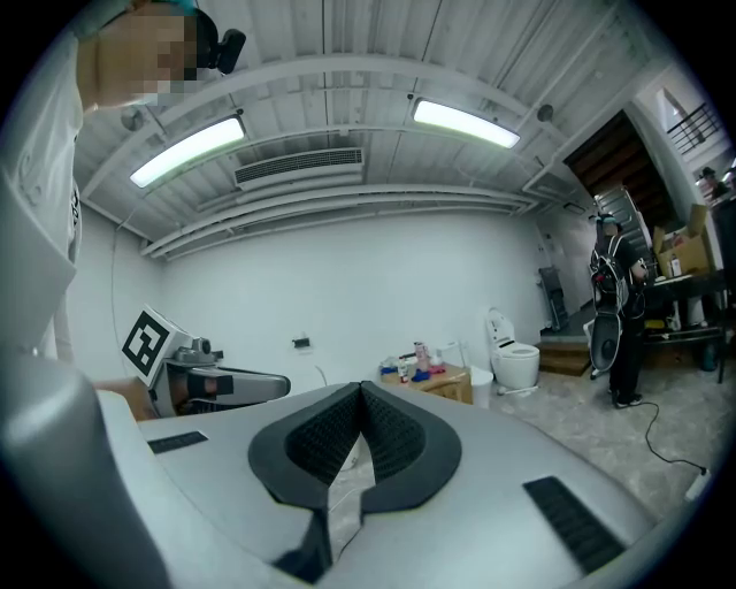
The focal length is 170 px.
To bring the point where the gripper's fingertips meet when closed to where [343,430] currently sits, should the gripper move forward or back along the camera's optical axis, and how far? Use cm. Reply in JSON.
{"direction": "back", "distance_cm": 2.0}

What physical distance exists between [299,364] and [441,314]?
1.694 metres

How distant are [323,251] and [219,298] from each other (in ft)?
4.564

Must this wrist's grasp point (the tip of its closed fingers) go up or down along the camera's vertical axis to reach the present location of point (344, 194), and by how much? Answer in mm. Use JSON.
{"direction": "up", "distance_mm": 1159}

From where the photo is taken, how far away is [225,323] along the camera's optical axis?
5.464ft

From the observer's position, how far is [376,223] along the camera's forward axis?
2.095 m

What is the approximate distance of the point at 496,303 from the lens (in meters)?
2.098

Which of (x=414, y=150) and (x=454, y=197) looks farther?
(x=454, y=197)

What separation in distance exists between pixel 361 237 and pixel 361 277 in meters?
0.508

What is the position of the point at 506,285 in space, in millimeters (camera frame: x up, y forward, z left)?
(118, 2173, -2095)

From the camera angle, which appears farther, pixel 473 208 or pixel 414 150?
pixel 473 208

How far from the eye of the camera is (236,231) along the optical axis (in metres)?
1.784

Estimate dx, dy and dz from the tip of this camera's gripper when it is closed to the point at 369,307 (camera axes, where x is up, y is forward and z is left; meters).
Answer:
(-0.100, 1.780, -0.048)

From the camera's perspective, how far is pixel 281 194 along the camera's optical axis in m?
1.609

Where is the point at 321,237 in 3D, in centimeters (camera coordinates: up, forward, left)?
(66.9, 197.7, 52.9)

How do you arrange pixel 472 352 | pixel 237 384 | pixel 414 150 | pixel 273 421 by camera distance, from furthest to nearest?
pixel 472 352 > pixel 414 150 > pixel 237 384 > pixel 273 421

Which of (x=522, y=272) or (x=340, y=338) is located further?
(x=522, y=272)

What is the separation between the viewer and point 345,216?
200.8 centimetres

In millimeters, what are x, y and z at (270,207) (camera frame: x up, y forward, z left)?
(940, 1643, 1036)

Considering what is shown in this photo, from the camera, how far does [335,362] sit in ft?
5.726

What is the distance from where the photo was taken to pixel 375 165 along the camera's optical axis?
177.4 cm

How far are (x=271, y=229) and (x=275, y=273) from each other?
0.536 meters

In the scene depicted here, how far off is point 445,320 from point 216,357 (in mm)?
2714

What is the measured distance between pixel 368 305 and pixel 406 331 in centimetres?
51.8

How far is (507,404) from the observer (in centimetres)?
131.2

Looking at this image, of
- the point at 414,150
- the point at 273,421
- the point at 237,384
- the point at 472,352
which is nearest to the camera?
the point at 273,421

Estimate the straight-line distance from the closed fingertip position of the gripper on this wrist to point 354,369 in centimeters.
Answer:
181.6
